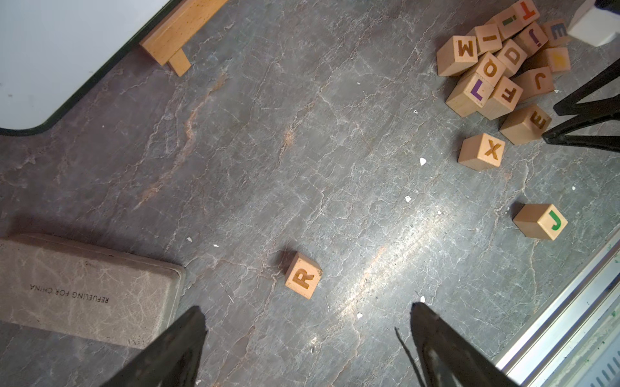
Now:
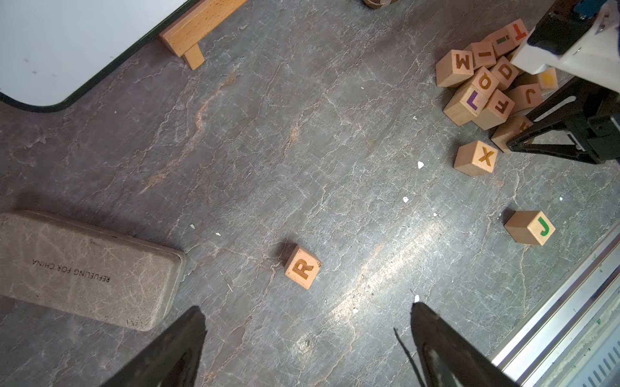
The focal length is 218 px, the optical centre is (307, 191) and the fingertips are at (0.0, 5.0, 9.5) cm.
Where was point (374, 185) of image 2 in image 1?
[374, 185]
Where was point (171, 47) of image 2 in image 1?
[153, 56]
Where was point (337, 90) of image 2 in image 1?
[332, 87]
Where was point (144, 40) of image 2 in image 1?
[121, 52]
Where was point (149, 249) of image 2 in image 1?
[146, 267]
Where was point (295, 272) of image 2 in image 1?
[295, 282]
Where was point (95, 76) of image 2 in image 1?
[75, 93]
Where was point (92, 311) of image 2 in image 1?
[93, 332]
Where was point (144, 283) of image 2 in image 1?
[143, 302]
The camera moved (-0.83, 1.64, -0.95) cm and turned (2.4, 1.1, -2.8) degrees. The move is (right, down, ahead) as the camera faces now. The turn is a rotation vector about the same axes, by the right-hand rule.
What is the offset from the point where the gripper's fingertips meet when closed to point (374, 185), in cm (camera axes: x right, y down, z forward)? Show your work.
In image 1: (374, 185)
Lens distortion: small, but non-square pixels can throw off triangulation
Depth: about 28.0 cm
Right of the camera = (x - centre x) * depth / focal length = (374 - 307) * 28.0 / 218 = 8.6 cm
Down from the camera = (y - centre y) * depth / focal length = (185 - 191) * 28.0 / 218 = -0.8 cm
Offset = (right, down, depth) - fingertips = (8.6, -0.8, 28.0) - (0.0, 5.0, 9.5) = (8.6, -5.8, 18.5) cm
Between the fingers? no
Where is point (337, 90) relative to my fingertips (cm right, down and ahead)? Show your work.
In image 1: (332, 87)
Lens distortion: small
With the camera's turn undone = (332, 87) rotated by (-2.4, -1.1, 2.8) degrees = (332, 99)
Parallax in y = 99 - 90 = 9 px, too small to triangulate
Depth: about 28.5 cm
Right of the camera: about 4.0 cm
Down from the camera: about -12.5 cm
Offset = (right, down, depth) - fingertips = (4.0, -12.5, 28.5) - (0.0, 5.0, 9.5) = (4.0, -17.5, 19.0) cm
Between the fingers? no
